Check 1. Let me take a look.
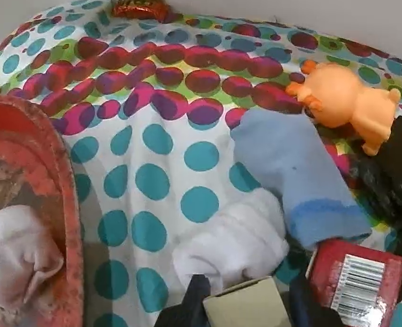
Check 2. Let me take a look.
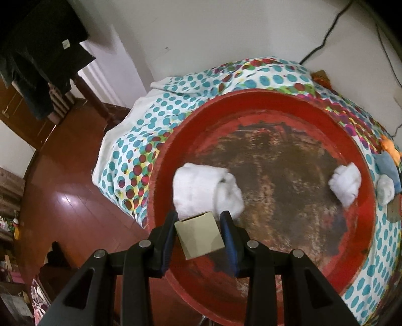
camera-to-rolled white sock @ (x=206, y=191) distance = 5.5 inches
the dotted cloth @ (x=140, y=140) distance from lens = 14.4 inches
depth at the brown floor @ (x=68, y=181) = 40.1 inches
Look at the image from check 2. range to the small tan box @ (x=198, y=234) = 3.9 inches
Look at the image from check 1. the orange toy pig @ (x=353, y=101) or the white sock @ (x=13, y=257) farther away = the orange toy pig
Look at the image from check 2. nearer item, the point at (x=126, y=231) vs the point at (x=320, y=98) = the point at (x=320, y=98)
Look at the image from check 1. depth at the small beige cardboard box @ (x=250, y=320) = 3.6 inches
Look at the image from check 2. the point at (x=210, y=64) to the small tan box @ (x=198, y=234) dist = 20.3 inches
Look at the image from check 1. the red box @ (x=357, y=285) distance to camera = 4.3 inches
